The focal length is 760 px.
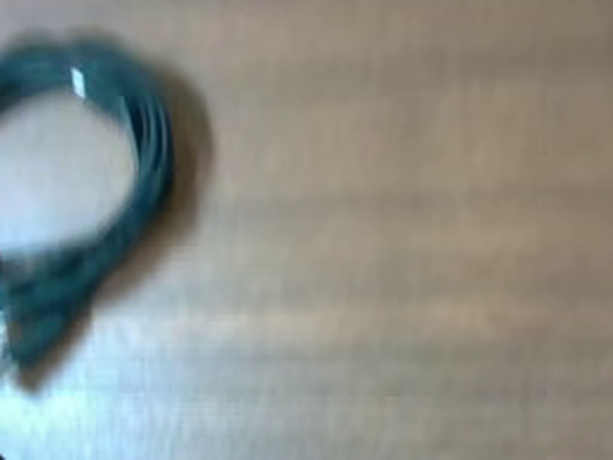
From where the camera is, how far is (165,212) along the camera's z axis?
1.035ft

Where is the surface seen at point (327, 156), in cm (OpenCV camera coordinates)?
(0.9, -2.9, 30.4)

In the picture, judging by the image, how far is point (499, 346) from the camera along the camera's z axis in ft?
0.856

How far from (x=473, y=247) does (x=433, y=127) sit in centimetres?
5.2

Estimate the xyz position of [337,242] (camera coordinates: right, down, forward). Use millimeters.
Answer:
(13, 5, 291)

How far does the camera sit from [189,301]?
0.984ft

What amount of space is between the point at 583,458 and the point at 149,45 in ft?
0.810

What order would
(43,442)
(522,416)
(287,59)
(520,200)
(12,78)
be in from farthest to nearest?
(12,78), (287,59), (43,442), (520,200), (522,416)

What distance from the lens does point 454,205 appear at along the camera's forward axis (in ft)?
0.927

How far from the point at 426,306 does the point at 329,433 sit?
5.6cm

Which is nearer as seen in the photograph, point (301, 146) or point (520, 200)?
point (520, 200)

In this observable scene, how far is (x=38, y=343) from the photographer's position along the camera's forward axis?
0.311m

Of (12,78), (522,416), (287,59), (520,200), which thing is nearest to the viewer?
(522,416)

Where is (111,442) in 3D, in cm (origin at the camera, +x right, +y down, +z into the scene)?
(-7.0, 7.8, 29.0)

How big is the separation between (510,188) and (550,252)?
0.029 meters

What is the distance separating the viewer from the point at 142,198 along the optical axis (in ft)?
1.010

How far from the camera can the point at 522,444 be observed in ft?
0.816

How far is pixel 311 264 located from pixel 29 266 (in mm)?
115

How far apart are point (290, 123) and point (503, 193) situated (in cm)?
9.2

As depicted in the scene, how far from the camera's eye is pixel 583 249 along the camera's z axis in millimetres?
263

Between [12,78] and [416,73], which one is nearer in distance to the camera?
[416,73]

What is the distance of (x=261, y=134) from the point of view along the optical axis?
0.315m
